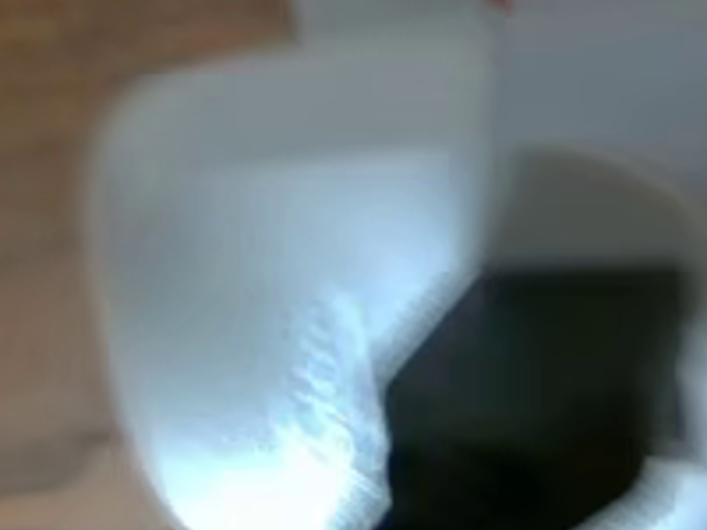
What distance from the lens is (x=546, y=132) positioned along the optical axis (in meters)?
0.09

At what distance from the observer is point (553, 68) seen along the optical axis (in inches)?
3.47

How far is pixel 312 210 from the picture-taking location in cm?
9.1

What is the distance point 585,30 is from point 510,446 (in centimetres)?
4.3

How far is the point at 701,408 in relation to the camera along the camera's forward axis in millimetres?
87

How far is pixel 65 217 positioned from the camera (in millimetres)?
164

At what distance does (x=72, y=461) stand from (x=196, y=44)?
2.80 inches

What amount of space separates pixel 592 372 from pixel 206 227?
3.8 cm

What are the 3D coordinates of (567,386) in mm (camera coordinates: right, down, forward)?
(12, 7, 68)

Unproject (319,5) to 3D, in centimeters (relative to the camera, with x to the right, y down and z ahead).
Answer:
(-0.4, -2.6, 11.6)

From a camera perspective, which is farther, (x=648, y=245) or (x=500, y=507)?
(x=648, y=245)

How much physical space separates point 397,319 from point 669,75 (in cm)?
2.7

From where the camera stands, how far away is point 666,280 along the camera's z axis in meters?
0.08

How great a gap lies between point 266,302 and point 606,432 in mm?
38

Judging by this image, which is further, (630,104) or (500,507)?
(630,104)

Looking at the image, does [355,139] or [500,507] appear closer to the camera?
[500,507]

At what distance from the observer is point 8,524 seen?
0.19m

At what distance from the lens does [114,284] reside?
10.2 centimetres

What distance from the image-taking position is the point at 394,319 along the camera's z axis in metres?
0.09

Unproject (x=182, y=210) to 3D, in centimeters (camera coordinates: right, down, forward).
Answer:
(-1.5, -0.5, 9.6)
